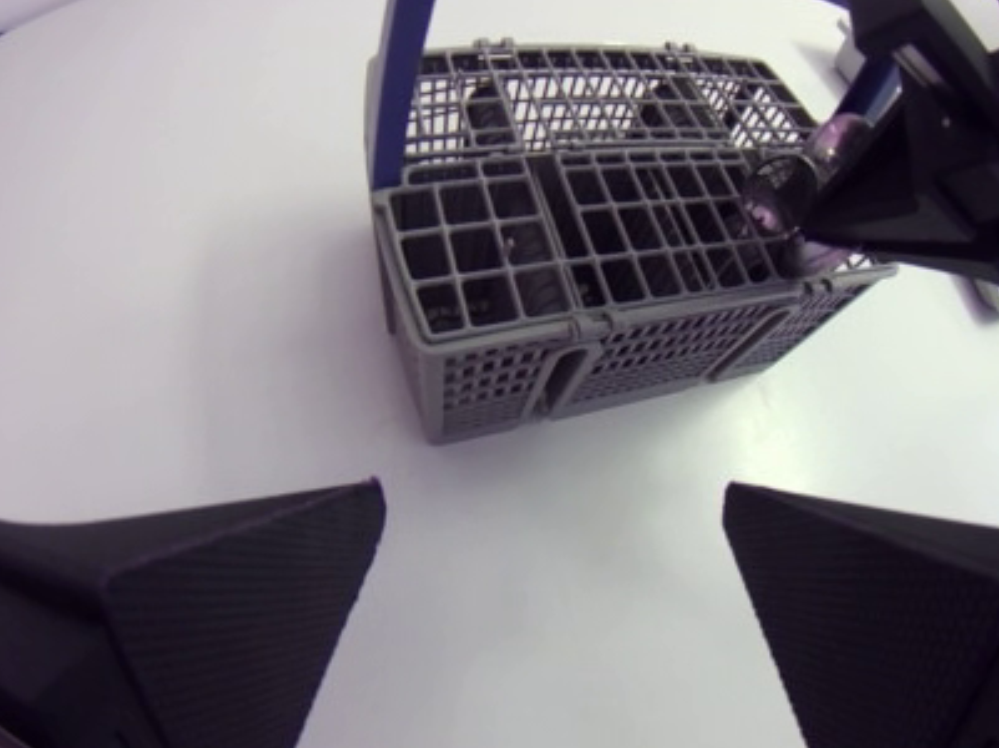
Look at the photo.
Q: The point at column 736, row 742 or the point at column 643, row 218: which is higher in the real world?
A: point at column 643, row 218
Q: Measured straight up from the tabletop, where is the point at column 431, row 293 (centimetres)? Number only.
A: 11.7
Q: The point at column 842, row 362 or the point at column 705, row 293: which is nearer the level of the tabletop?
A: point at column 842, row 362
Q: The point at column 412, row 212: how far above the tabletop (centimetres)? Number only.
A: 11.5
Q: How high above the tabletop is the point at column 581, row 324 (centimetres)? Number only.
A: 12.1
